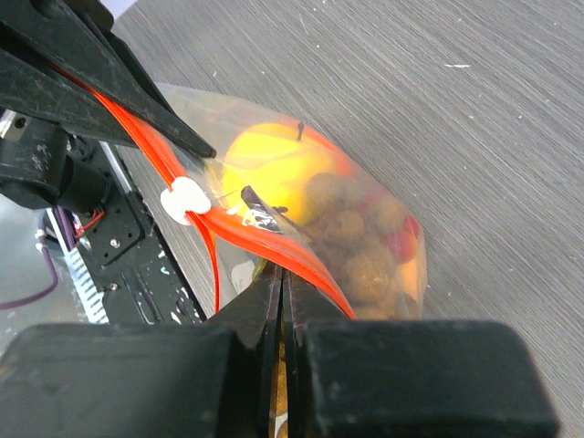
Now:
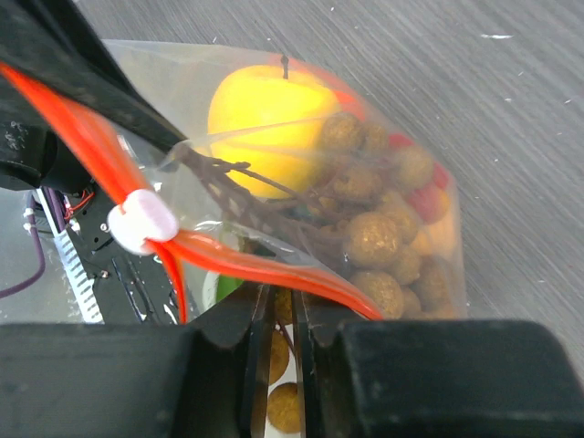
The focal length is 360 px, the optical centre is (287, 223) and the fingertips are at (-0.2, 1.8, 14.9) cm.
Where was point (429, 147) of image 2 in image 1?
[407, 160]
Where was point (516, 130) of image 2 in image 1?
[480, 142]
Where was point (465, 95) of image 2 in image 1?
[435, 114]
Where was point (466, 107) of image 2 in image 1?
[437, 124]
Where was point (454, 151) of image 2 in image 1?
[429, 162]
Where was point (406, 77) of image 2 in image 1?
[384, 100]
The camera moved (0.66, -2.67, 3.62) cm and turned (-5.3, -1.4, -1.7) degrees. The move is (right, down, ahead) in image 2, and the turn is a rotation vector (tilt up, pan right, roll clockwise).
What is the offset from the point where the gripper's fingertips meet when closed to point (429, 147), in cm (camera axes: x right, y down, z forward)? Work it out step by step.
Match in image 1: (407, 160)
Lens distortion: small
With the camera's turn undone = (407, 160) rotated by (5.3, 1.4, 1.7) degrees = (422, 128)
Disparity in y = 128 - 147 = -19 px
Pixels from centre = 128 - 223 = -95 px
Depth = (focal length * move down - pixels from centre * move ahead) / disparity = (360 * (-2.67) - (-95) * 3.62) / (-19) = (-961.2 - (-343.9)) / (-19) = -617.3 / (-19) = 32.5 cm
Right of the camera = (x - centre x) * depth / focal length = (429 - 287) * 32.5 / 360 = 12.8 cm
Down from the camera = (y - centre y) * depth / focal length = (147 - 223) * 32.5 / 360 = -6.9 cm
From the fingertips = (right, down, depth) - fingertips = (12.8, -6.9, 32.5) - (-0.2, 1.8, 14.9) = (13.0, -8.7, 17.6) cm
Between the fingers? no
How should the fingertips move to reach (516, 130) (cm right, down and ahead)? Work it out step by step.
Match in image 1: (480, 142)
Lens distortion: small
With the camera's turn undone = (480, 142) rotated by (5.3, 1.4, 1.7) degrees = (499, 111)
Disparity in y = 111 - 130 = -19 px
Pixels from centre = 111 - 223 = -112 px
Depth = (focal length * move down - pixels from centre * move ahead) / disparity = (360 * (-2.67) - (-112) * 3.62) / (-19) = (-961.2 - (-405.44)) / (-19) = -555.76 / (-19) = 29.3 cm
Right of the camera ~ 19.0 cm
Down from the camera ~ -7.6 cm
From the fingertips = (right, down, depth) - fingertips = (19.0, -7.6, 29.3) - (-0.2, 1.8, 14.9) = (19.2, -9.4, 14.4) cm
Between the fingers? no
